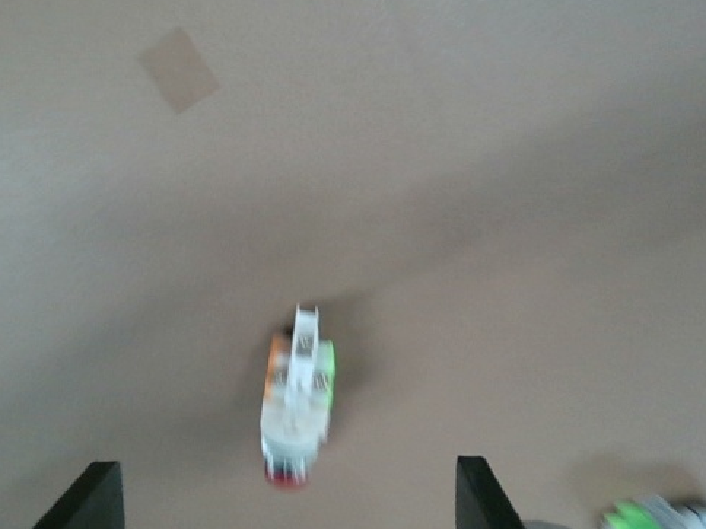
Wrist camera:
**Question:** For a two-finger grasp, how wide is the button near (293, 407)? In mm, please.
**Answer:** Close to 32 mm.

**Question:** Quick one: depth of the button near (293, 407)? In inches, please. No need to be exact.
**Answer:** The depth is 10 in.

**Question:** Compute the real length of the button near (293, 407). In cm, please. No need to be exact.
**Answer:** My estimate is 9 cm.

